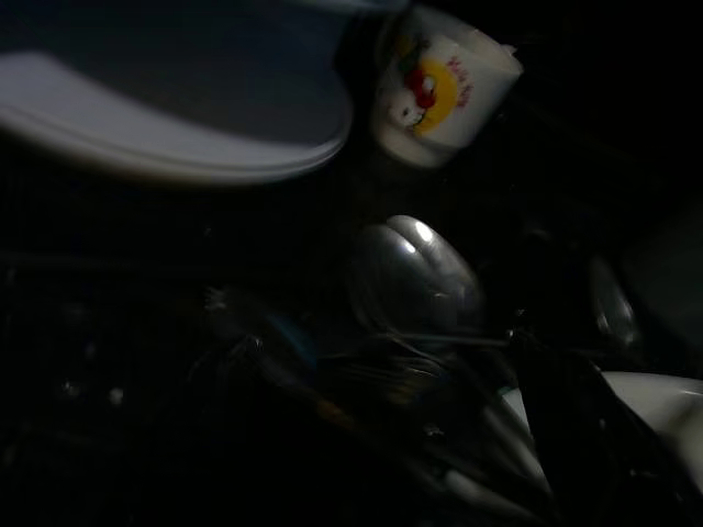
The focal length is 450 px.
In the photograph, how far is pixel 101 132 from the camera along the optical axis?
0.542ft

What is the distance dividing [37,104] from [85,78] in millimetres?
29

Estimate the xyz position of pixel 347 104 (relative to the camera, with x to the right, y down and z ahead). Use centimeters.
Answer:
(-0.4, -9.8, 27.2)

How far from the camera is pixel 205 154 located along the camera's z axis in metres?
0.182

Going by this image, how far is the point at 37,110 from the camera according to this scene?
156mm

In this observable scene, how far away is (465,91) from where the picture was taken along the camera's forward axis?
270 millimetres

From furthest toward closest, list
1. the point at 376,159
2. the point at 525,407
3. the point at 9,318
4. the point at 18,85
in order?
the point at 376,159, the point at 18,85, the point at 9,318, the point at 525,407

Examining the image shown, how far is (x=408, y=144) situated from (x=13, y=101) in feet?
0.703

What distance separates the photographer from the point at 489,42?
28.6 centimetres

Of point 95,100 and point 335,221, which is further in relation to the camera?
point 335,221

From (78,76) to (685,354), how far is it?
393 millimetres

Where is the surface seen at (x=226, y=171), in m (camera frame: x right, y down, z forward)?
(-0.054, -0.039, 0.188)

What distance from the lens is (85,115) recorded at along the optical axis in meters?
0.166

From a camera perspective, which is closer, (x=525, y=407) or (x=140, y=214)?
(x=525, y=407)

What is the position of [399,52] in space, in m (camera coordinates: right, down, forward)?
(0.029, -0.135, 0.281)

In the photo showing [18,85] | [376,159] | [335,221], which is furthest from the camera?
[376,159]

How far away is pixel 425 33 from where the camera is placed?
264 mm

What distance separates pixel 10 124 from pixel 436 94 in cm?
21.7

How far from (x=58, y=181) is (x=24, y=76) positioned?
41 mm

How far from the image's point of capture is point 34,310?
0.421 feet

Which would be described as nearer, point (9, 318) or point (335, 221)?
point (9, 318)

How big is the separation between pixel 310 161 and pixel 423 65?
110 millimetres

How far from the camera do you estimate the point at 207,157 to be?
0.597ft
